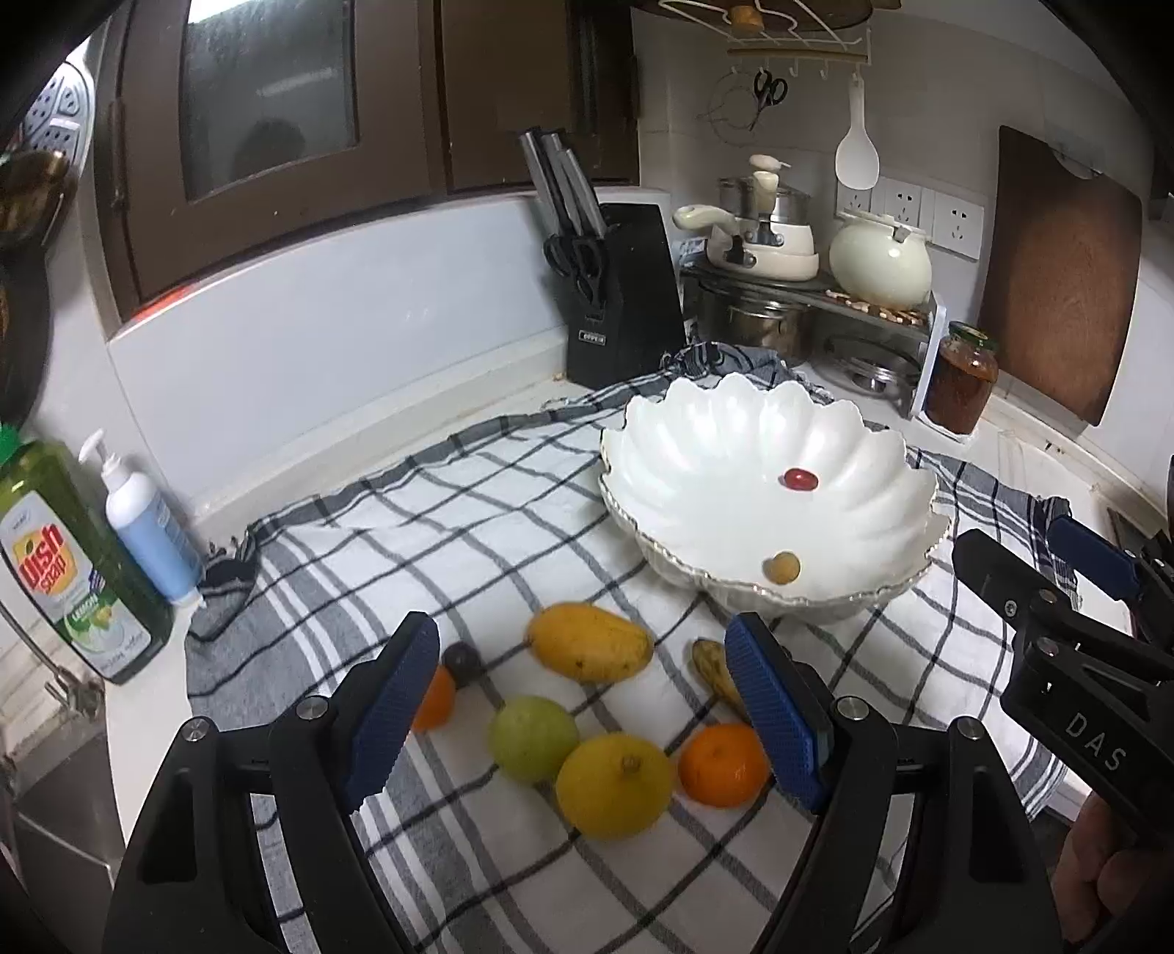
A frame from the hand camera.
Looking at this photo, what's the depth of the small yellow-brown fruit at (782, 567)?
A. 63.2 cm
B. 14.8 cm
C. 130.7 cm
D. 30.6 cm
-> D.
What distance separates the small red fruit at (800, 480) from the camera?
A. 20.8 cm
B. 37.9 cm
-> B.
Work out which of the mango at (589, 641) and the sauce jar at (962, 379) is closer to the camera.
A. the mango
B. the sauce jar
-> A.
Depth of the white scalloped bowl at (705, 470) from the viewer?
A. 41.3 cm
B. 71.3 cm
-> A.
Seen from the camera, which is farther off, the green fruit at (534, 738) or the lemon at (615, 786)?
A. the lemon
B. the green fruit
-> B.
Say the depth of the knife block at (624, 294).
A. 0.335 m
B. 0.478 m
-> B.
